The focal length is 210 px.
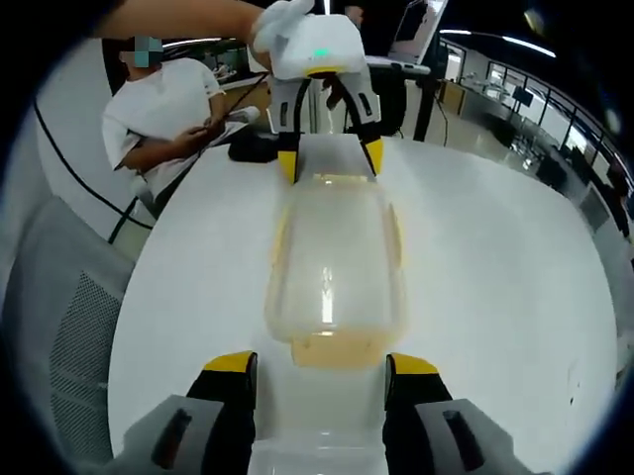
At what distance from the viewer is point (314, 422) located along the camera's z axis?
109mm

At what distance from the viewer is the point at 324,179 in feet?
0.82

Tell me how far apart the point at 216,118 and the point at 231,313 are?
0.70 meters

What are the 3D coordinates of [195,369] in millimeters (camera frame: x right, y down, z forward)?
(-100, 94, 128)

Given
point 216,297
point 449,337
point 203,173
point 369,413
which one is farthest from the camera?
point 203,173

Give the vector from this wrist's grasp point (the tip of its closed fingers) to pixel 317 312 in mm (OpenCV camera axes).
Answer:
(-12, -10, 29)

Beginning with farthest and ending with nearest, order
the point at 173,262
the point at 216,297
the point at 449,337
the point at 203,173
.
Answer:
the point at 203,173, the point at 173,262, the point at 216,297, the point at 449,337

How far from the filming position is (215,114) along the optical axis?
1.851 ft

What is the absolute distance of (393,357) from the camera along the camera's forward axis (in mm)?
96

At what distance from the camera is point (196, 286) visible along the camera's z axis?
0.17m

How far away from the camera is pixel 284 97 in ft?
0.56

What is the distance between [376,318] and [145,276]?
248 mm

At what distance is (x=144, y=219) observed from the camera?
21.20 inches

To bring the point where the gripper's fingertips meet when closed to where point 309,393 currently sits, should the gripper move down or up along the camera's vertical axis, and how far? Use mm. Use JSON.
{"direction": "down", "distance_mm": 42}

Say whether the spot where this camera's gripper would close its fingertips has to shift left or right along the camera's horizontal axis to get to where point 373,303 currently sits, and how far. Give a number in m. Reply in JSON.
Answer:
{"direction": "right", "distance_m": 0.032}

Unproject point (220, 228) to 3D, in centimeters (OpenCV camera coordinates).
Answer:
(-10.9, -2.8, 21.2)

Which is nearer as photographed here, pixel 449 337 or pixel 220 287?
pixel 449 337

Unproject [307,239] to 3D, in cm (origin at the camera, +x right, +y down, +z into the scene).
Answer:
(-1.1, -1.3, 19.7)

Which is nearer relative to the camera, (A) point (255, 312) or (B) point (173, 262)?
(A) point (255, 312)

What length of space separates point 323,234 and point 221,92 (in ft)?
2.82

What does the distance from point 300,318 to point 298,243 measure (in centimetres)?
7.1

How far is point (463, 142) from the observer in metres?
1.98

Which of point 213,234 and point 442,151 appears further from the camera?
point 442,151

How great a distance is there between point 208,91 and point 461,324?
975 millimetres

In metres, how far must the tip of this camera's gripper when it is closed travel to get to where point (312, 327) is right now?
0.03

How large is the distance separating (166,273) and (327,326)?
17.5 cm

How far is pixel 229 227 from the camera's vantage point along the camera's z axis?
0.694 ft
